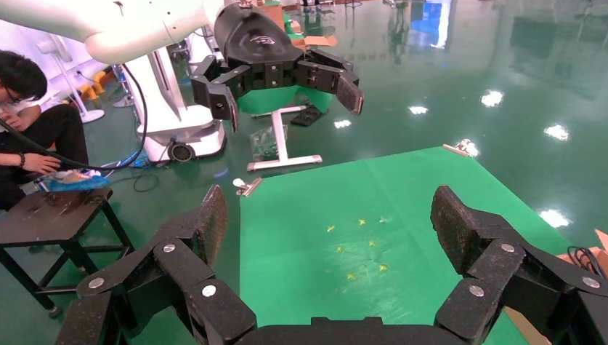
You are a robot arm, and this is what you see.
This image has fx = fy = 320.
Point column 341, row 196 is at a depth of 73.6 cm.
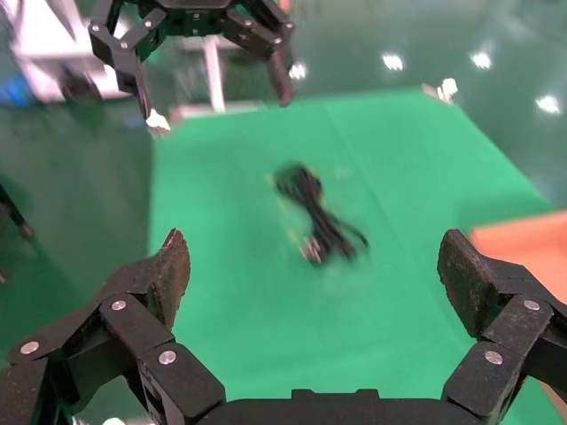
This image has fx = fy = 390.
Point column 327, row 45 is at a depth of 259.9 cm.
